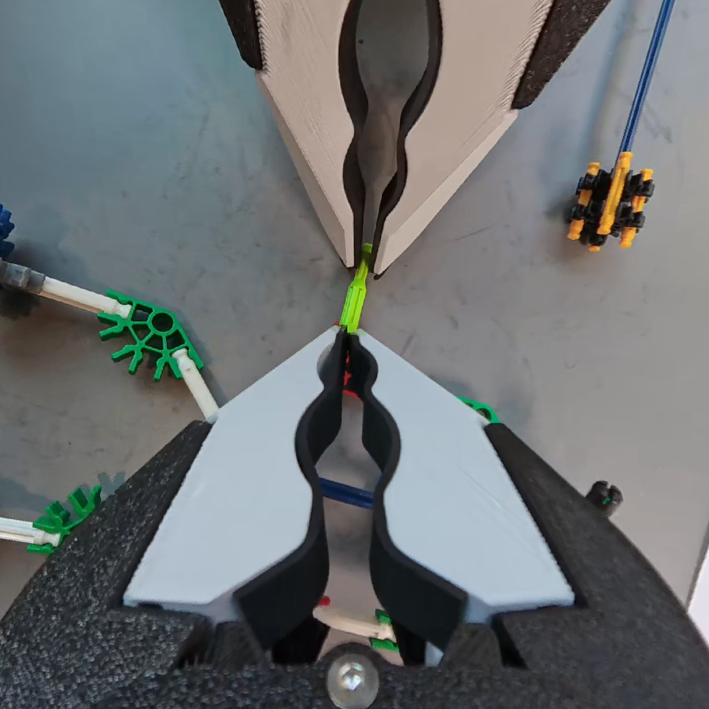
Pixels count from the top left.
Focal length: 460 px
pixel (480, 466) camera range (mm): 85
more distant: pixel (215, 219) or pixel (323, 156): pixel (215, 219)
distance between pixel (654, 440) and the rod @ (355, 301) (mm): 125
the rod @ (355, 301) camera range (mm): 159
pixel (596, 103) z distance from camera (mm): 171
direct distance pixel (306, 269)–pixel (215, 219) (mm): 35
line length pixel (480, 466) to pixel (596, 103) (mm): 152
